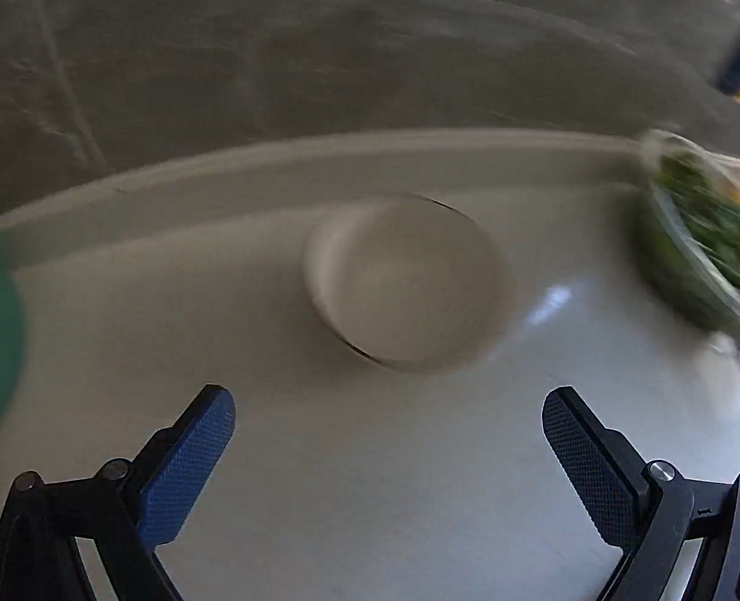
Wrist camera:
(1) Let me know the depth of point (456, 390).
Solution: About 25 cm.
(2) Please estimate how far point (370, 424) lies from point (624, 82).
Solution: About 38 cm.
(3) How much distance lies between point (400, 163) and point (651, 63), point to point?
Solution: About 28 cm.
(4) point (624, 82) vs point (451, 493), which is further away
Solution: Point (624, 82).
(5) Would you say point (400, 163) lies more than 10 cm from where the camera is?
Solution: Yes.
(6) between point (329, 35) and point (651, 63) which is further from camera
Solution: Point (651, 63).
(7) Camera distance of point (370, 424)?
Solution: About 23 cm.
